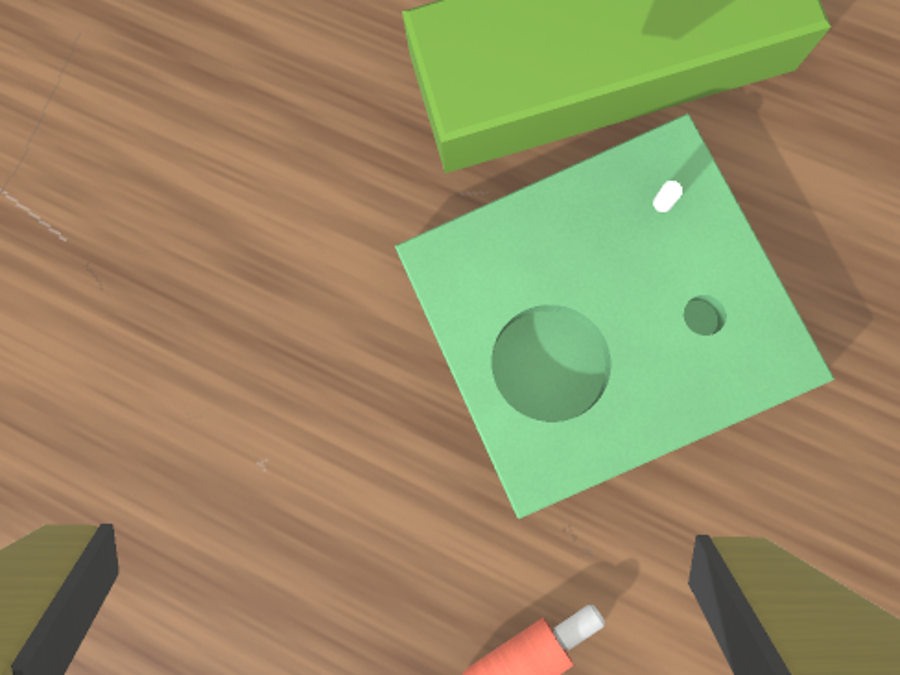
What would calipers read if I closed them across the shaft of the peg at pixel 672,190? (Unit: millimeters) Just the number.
4
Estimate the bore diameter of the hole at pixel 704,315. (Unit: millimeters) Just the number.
9
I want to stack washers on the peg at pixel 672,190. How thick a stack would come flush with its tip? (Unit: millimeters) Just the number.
9
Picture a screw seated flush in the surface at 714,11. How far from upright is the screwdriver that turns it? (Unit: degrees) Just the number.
0
